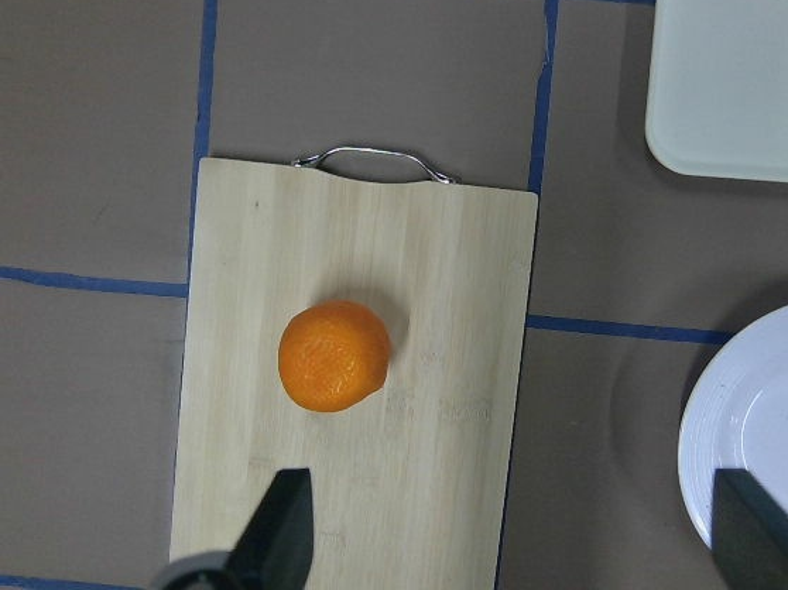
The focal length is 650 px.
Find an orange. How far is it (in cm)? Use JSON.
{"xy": [333, 343], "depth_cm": 40.7}
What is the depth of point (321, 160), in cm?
47.4
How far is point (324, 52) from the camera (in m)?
0.471
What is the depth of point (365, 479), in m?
0.484
